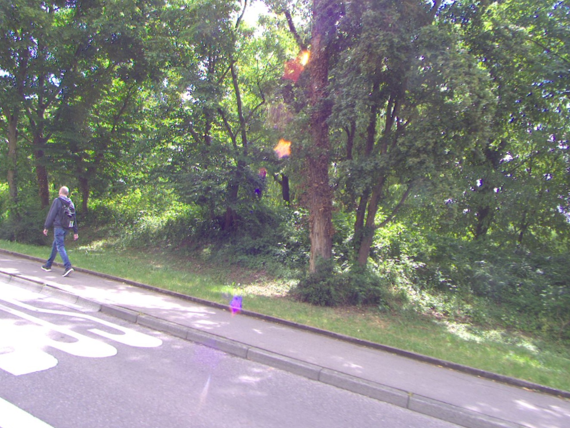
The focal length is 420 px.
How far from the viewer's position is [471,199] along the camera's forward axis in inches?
688

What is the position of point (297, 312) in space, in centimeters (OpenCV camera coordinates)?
(24, 185, 826)

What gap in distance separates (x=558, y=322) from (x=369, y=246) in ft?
14.4

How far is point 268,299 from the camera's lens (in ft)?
30.3

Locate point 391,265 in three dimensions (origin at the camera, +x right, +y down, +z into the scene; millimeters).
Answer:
(2964, 1395, 12238)

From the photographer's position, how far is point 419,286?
12.0 m

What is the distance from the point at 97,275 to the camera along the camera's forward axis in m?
9.45

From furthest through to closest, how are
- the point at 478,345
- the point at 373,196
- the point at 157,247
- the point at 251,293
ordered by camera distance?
1. the point at 157,247
2. the point at 373,196
3. the point at 251,293
4. the point at 478,345

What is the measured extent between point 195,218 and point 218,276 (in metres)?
6.03

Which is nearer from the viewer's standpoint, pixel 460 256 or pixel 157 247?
pixel 460 256

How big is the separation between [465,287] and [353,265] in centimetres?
332

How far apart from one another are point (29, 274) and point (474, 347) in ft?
28.1

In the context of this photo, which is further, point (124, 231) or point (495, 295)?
point (124, 231)

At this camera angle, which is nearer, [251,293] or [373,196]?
[251,293]

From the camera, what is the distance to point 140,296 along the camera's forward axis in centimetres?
784

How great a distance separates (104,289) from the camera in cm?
794

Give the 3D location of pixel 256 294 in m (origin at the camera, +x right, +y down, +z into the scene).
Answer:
(-0.69, 1.87, 10.13)

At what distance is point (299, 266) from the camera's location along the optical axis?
13050 mm

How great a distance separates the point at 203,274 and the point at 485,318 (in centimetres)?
758

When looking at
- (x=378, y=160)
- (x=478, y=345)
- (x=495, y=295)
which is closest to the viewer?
(x=478, y=345)

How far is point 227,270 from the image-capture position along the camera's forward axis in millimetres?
13194

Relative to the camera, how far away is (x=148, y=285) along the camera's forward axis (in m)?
8.81

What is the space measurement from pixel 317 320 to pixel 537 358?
3847mm
